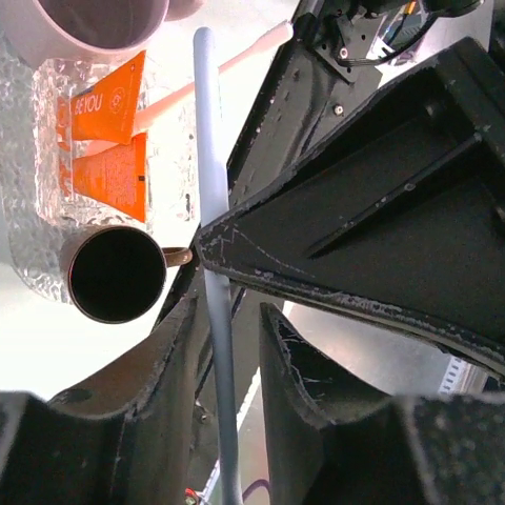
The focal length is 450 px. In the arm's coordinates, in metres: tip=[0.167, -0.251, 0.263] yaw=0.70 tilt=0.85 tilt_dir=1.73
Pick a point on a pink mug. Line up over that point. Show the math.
Pink mug: pixel (89, 31)
Going straight down, the gripper lands at: (72, 232)
Gap right in the image ≈ 0.020 m
Gap up in the image ≈ 0.152 m
Image right, in the arm's axes = (cos(yaw), sin(yaw)) = (cos(0.70), sin(0.70)) = (0.765, 0.644)
Image up, in the arm's axes = (-sin(yaw), cos(yaw)) = (-0.644, 0.765)
Move = gap right · image right + gap up · image up = 0.020 · (0.765, 0.644) + 0.152 · (-0.644, 0.765) = (-0.083, 0.129) m
Target = tip + move = (0.167, -0.251) + (-0.083, 0.129) = (0.084, -0.122) m
Length of the move = √((-0.083)² + 0.129²) = 0.153 m
Lined up before the move (within 0.02 m)? 0.153 ≥ 0.02, so no
